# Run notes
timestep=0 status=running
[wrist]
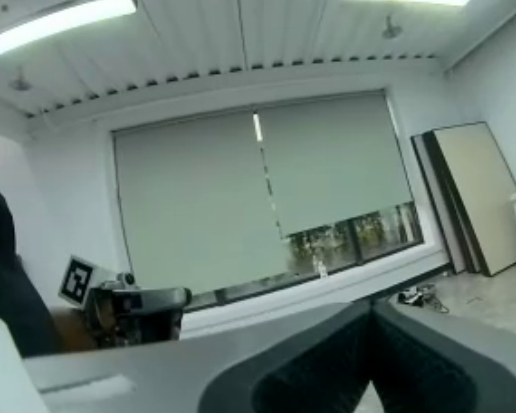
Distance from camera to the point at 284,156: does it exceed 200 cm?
Yes
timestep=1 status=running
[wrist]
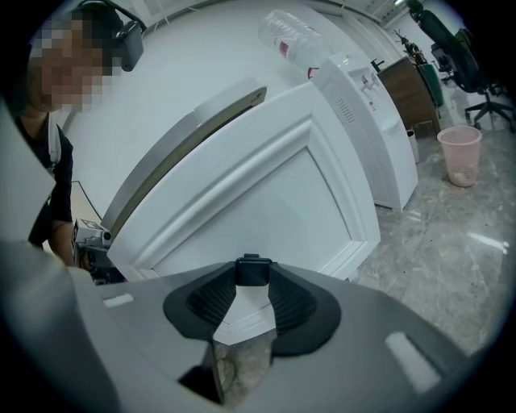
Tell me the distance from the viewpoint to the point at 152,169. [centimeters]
About 22 cm
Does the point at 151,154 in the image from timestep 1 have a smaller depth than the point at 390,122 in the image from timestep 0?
Yes
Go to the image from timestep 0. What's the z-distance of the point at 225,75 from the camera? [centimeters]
About 314 cm
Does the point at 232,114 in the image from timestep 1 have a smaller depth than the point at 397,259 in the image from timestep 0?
Yes
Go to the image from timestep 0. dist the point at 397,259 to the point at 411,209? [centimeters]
About 76 cm
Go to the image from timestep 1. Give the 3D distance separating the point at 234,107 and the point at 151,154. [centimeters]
About 22 cm
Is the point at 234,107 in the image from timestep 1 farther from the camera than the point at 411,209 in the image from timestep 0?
No
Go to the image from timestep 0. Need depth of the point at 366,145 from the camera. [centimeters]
About 327 cm
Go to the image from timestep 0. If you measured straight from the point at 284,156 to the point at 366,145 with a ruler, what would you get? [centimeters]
About 106 cm
